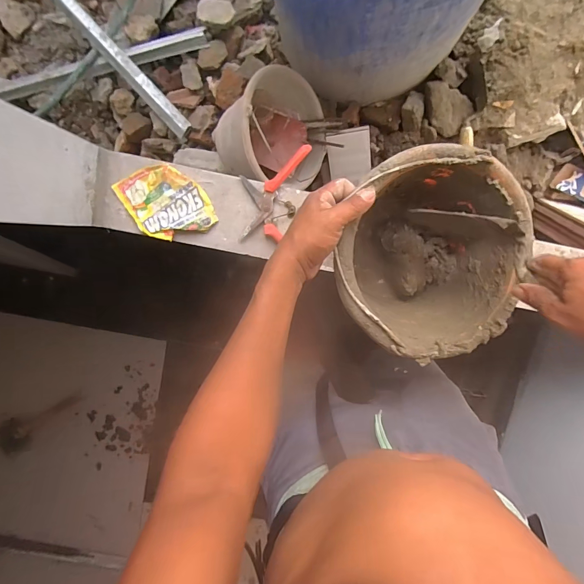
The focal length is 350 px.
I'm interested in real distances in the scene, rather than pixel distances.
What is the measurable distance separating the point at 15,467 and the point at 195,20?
1494mm

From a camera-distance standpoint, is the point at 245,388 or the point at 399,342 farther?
the point at 399,342

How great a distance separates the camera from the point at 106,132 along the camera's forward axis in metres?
1.156

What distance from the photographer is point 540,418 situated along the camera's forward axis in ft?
3.178

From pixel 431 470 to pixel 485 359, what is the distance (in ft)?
3.252

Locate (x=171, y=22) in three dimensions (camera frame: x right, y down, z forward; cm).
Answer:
(-36.6, -82.0, 105.9)

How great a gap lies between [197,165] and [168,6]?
51.6 cm

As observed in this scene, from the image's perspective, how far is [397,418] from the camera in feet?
1.682

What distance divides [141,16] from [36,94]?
0.423 metres

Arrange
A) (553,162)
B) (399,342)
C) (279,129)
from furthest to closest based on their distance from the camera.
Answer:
(553,162)
(279,129)
(399,342)

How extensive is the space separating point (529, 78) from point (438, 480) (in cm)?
99.2

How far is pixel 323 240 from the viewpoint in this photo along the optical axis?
0.358 metres

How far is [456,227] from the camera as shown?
514 mm

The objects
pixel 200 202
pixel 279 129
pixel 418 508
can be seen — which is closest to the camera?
pixel 418 508

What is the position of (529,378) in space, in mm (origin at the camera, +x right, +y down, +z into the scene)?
(691, 250, 1012)

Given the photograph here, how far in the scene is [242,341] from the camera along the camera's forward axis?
0.334m

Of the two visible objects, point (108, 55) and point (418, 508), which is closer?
point (418, 508)

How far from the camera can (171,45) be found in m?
1.014

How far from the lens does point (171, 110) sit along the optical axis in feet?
3.273

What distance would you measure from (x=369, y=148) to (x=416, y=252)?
523mm

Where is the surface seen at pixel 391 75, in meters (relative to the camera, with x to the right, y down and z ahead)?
(0.222, -0.485, 0.780)

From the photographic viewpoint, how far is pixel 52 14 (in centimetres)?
107.2

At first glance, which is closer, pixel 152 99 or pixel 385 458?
pixel 385 458
